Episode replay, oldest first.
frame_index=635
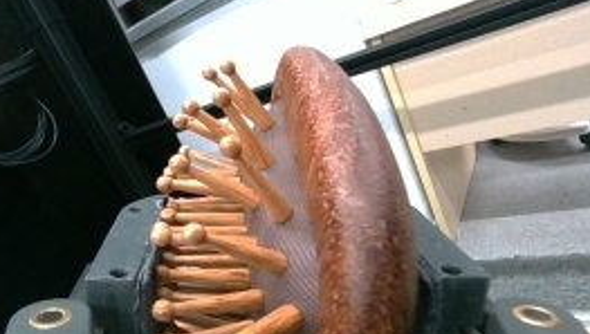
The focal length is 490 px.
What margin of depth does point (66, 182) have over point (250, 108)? approx. 127 centimetres
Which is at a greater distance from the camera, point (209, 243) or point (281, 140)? point (281, 140)
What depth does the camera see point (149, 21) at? approx. 147 centimetres
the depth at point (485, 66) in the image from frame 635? approx. 126 centimetres
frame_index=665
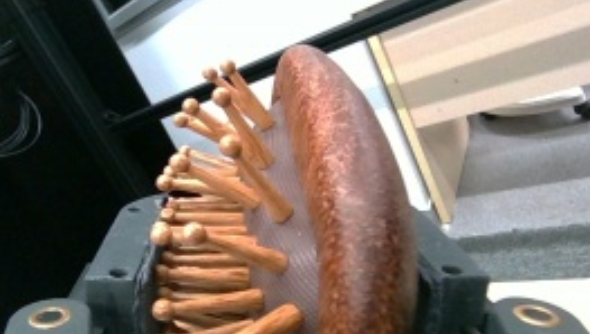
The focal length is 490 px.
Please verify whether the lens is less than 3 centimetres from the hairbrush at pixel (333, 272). no
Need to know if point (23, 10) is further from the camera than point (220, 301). yes
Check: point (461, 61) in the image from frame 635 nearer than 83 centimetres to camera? no
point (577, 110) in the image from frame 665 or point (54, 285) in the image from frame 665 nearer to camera point (54, 285) in the image from frame 665
